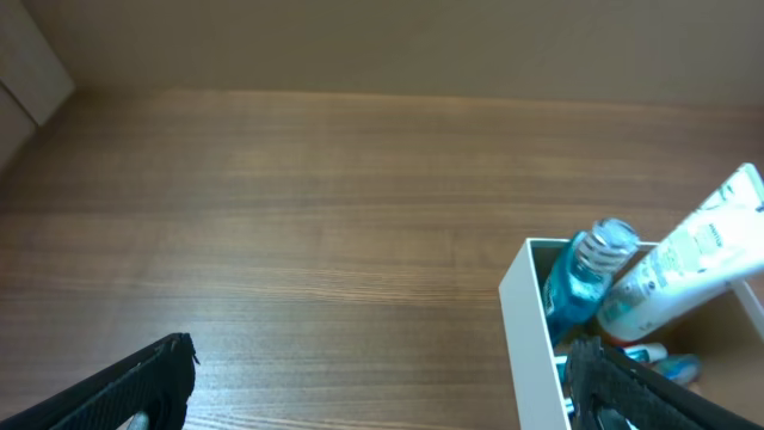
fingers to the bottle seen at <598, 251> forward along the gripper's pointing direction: 0.166 m.
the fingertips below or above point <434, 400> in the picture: Above.
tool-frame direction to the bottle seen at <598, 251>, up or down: Down.
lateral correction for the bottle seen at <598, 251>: Right.
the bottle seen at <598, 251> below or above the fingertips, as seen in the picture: Above.
